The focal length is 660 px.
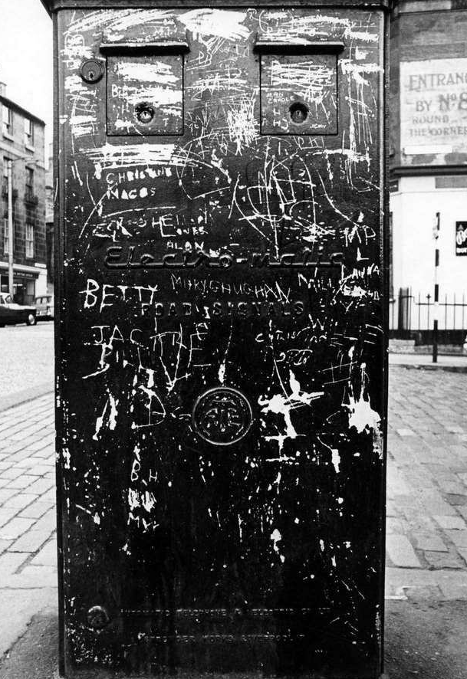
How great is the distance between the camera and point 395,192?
18.7 m

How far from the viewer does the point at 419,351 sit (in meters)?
16.9

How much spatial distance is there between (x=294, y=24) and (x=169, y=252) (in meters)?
0.74

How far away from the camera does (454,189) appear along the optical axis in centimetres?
1839

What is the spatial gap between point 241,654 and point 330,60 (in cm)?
174

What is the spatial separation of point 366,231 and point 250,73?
56 centimetres

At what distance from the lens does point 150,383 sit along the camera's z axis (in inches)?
75.5

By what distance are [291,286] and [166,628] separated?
3.50 ft

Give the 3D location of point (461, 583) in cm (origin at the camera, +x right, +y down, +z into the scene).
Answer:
(106, 114, 310)

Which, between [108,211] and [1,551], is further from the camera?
[1,551]

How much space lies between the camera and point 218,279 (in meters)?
1.91

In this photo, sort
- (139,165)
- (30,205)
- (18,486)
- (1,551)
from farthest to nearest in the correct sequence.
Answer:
(30,205)
(18,486)
(1,551)
(139,165)

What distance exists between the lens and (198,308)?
191 cm

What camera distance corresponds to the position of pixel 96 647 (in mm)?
1947

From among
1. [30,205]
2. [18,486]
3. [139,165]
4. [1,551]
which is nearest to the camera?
[139,165]

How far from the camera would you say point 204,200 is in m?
1.90

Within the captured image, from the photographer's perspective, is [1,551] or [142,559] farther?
[1,551]

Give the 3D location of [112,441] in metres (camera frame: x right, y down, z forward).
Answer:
(-0.36, 0.30, 1.93)

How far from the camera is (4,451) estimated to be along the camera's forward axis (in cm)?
561

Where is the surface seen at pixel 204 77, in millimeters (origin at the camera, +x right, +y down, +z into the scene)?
(-84, -752, 1869)

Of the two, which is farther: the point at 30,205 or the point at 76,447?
the point at 30,205

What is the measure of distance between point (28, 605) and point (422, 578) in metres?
1.81

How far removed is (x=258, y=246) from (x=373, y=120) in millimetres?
486
